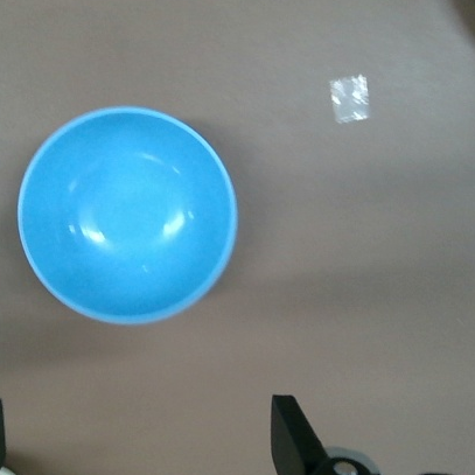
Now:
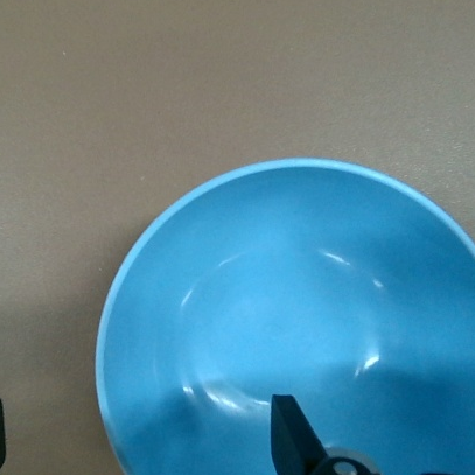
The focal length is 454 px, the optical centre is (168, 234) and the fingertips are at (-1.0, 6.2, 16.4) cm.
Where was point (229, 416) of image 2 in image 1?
[102, 250]
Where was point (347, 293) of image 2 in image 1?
[163, 179]
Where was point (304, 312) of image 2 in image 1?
[141, 191]
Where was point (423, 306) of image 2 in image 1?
[197, 185]
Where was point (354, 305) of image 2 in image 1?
[167, 186]
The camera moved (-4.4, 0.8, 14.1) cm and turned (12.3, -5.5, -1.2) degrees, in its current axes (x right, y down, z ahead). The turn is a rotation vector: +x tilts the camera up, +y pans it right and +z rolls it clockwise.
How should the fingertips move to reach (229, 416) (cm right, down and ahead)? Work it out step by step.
Same point in image 1: (102, 250)
Lens distortion: small
With the camera's turn undone = (102, 250) rotated by (-12.3, 5.5, 1.2) degrees = (143, 348)
Disparity in x = 143 − 229 = -86 px
Pixels from centre = 143 − 168 = -25 px
Depth = (focal length × move right − pixels from centre × move ahead) / disparity = (454 × (-4.4) − (-25) × 14.1) / (-86) = (-1997.6 − (-352.5)) / (-86) = -1645.1 / (-86) = 19.1 cm
Right of the camera = (x − centre x) × depth / focal length = (229 − 168) × 19.1 / 454 = 2.6 cm
Down from the camera = (y − centre y) × depth / focal length = (416 − 234) × 19.1 / 454 = 7.7 cm
Offset = (right, down, depth) − fingertips = (2.6, 7.7, 19.1) − (-1.0, 6.2, 16.4) = (3.6, 1.5, 2.7) cm
Between the fingers? no
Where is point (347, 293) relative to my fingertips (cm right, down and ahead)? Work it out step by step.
Same point in image 1: (163, 179)
Lens distortion: small
With the camera's turn undone = (163, 179) rotated by (-12.3, 5.5, 1.2) degrees = (207, 277)
Disparity in x = 207 − 347 = -140 px
Pixels from centre = 207 − 168 = 39 px
Depth = (focal length × move right − pixels from centre × move ahead) / disparity = (454 × (-4.4) − 39 × 14.1) / (-140) = (-1997.6 − 549.9) / (-140) = -2547.5 / (-140) = 18.2 cm
Right of the camera = (x − centre x) × depth / focal length = (347 − 168) × 18.2 / 454 = 7.2 cm
Down from the camera = (y − centre y) × depth / focal length = (293 − 234) × 18.2 / 454 = 2.4 cm
Offset = (right, down, depth) − fingertips = (7.2, 2.4, 18.2) − (-1.0, 6.2, 16.4) = (8.2, -3.8, 1.8) cm
Between the fingers? no
